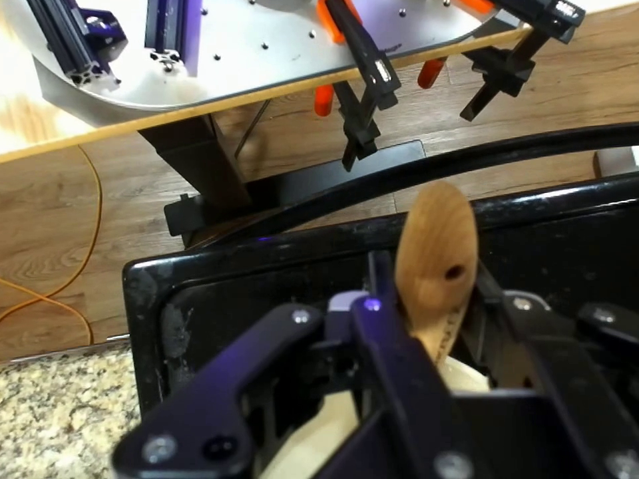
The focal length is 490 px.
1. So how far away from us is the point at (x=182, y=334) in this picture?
~36.2 centimeters
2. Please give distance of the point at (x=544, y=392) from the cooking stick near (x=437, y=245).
~5.8 centimeters
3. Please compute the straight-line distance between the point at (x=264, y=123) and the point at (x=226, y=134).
~10.4 centimeters
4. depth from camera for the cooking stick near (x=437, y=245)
~14.0 centimeters
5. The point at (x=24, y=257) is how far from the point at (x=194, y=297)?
~108.7 centimeters
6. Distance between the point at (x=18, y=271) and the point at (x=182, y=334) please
~108.8 centimeters
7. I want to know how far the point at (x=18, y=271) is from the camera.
~123.8 centimeters
